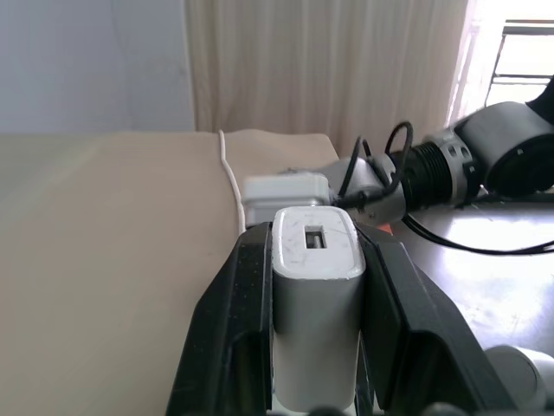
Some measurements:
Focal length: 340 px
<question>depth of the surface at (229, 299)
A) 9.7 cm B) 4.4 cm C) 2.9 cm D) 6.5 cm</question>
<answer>D) 6.5 cm</answer>
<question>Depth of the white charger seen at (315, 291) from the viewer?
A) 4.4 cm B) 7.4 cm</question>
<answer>B) 7.4 cm</answer>
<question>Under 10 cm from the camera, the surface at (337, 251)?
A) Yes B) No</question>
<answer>A) Yes</answer>
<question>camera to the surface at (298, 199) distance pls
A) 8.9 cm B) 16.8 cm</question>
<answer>B) 16.8 cm</answer>
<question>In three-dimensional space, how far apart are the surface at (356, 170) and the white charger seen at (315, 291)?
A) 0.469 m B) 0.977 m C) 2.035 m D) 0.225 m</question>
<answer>D) 0.225 m</answer>
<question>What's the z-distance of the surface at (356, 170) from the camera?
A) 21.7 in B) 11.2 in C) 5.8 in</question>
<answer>B) 11.2 in</answer>
